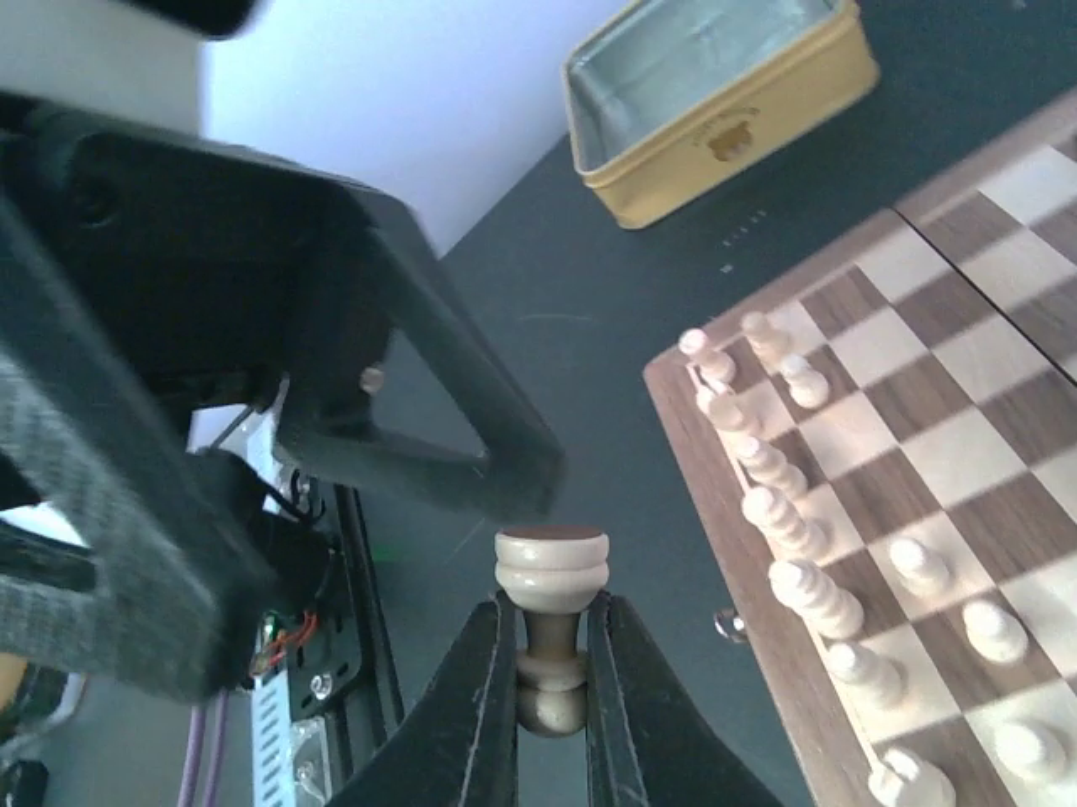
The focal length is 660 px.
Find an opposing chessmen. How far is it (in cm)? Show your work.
Location: (551, 570)
Edge pixels: (551, 527), (551, 735)
Size in pixels = 735 - 527 = 208 px
Real size ≈ 2.6 cm
Distance = focal length × real size / size in pixels = 660 × 2.6 / 208 = 8.2 cm
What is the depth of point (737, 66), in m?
0.484
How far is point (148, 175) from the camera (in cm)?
10.6
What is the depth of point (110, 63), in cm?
10.0
